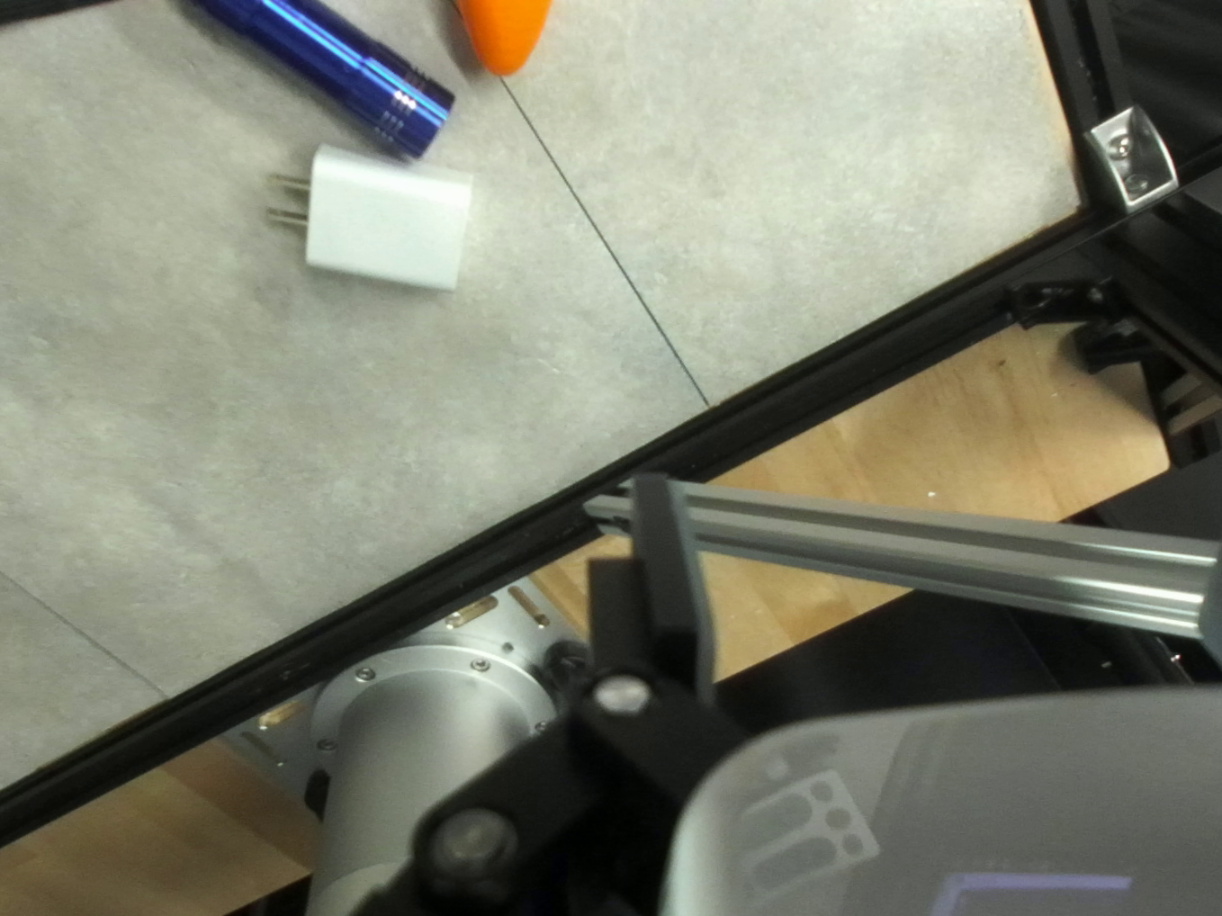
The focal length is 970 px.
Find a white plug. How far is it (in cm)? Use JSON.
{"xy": [382, 220], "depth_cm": 32.5}
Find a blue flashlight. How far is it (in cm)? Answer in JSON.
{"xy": [364, 82], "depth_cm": 30.5}
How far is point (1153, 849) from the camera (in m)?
0.069
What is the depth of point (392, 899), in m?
0.093
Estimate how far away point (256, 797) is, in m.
0.521
